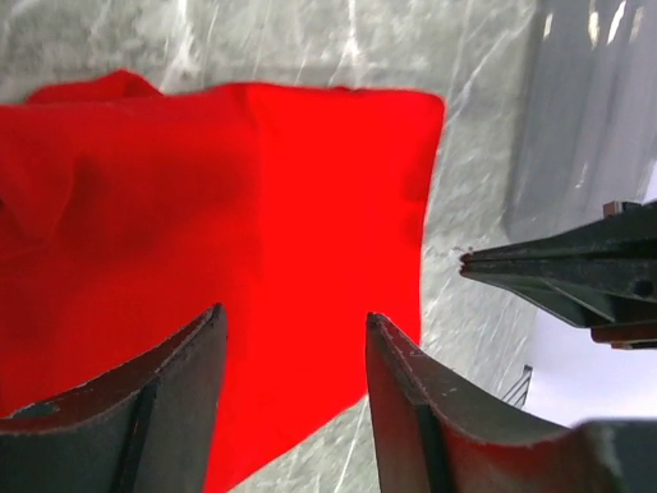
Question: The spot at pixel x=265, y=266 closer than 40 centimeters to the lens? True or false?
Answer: True.

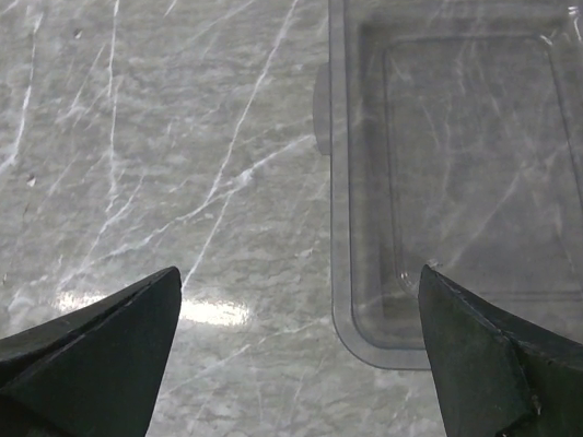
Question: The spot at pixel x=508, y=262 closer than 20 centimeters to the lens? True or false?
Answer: False.

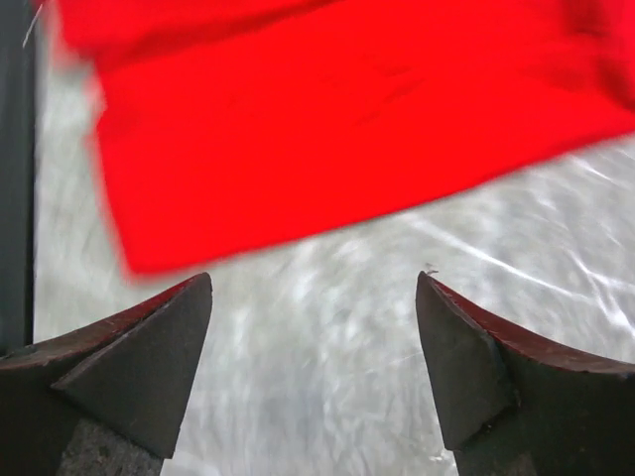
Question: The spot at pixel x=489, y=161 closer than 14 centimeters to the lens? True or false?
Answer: False.

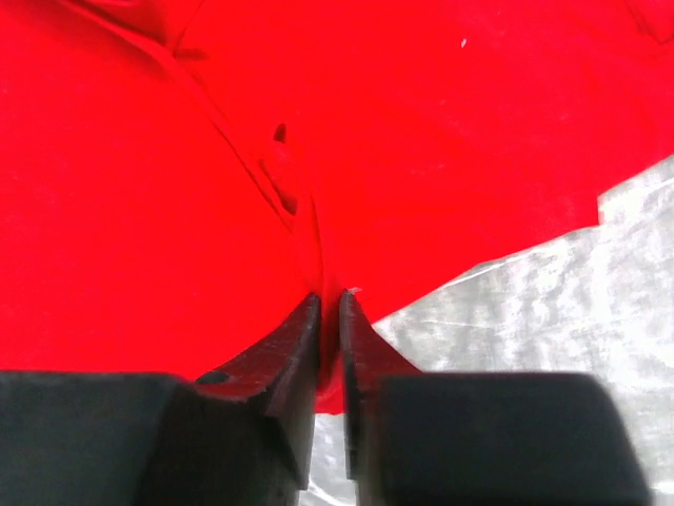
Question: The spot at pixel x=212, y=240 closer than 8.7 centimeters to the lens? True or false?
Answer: False.

